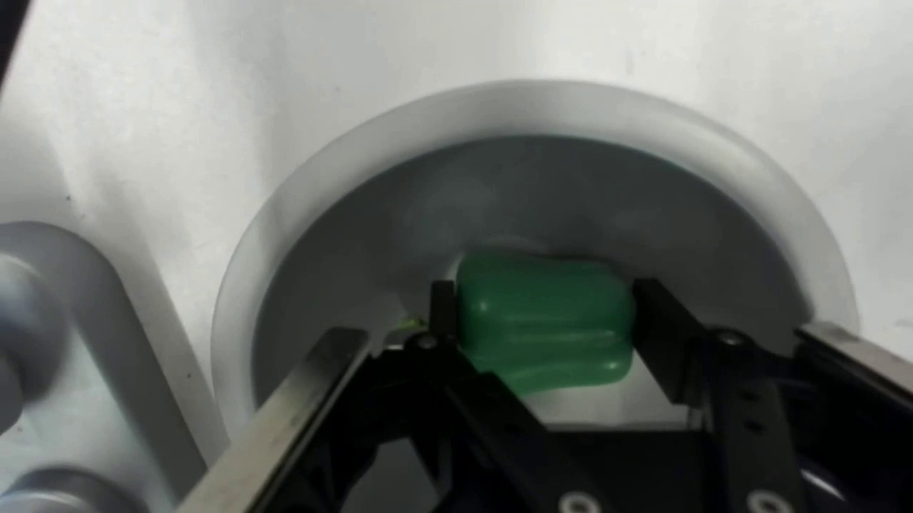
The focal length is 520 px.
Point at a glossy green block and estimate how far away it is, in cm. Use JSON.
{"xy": [545, 324], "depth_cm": 12.8}
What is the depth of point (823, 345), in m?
0.117
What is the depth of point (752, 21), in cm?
10.4
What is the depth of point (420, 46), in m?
0.107
